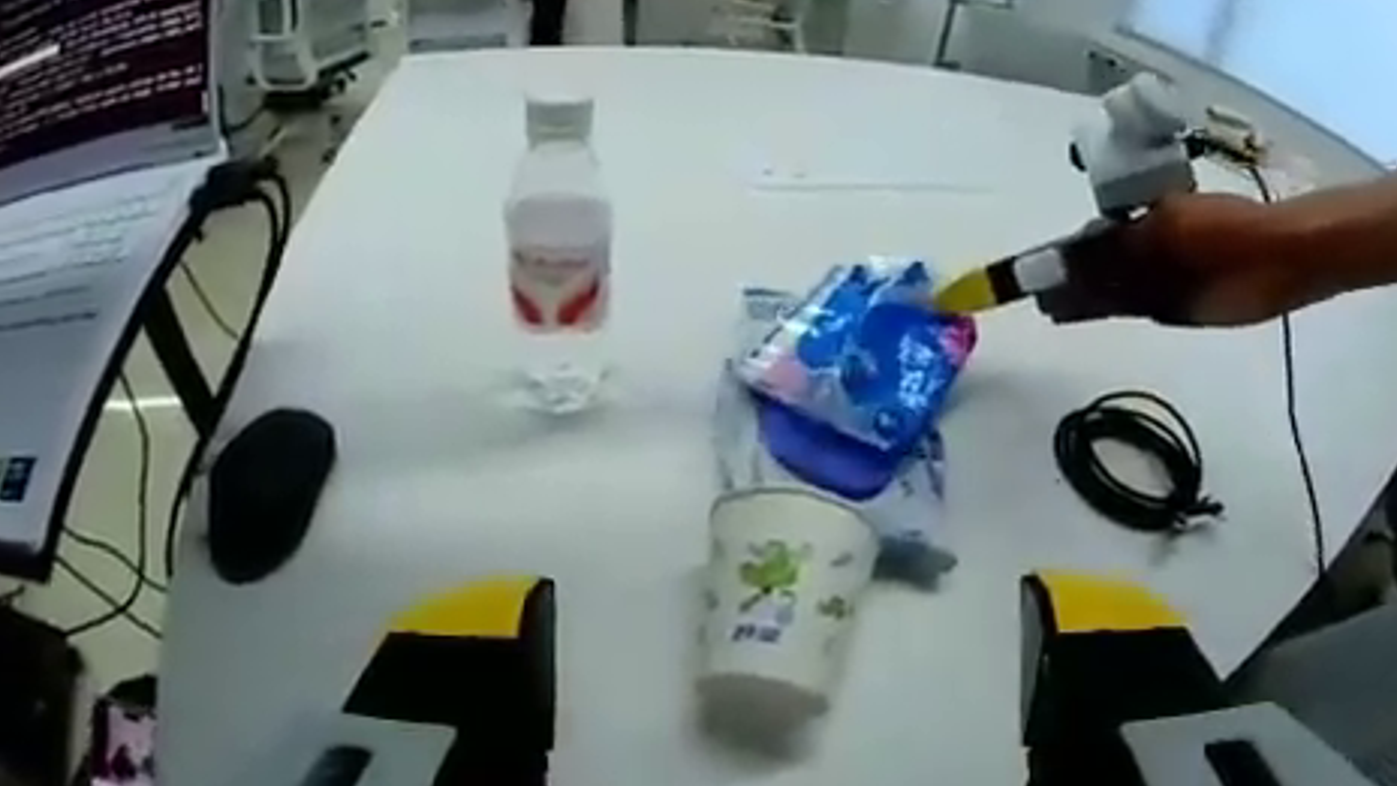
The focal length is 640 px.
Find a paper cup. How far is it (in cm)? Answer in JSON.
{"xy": [793, 552], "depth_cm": 22.5}
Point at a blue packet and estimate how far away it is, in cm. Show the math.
Location: (868, 362)
Edges: (796, 306), (949, 384)
Apparent span = √((949 − 796)² + (384 − 306)²) = 172 px
True span ≈ 10.2 cm
Distance = focal length × true span ÷ apparent span = 640 × 10.2 ÷ 172 = 38.0 cm
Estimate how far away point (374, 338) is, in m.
0.349
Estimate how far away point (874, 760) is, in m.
0.205
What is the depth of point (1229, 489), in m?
0.363
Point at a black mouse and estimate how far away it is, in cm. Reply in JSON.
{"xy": [272, 468], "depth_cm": 23.1}
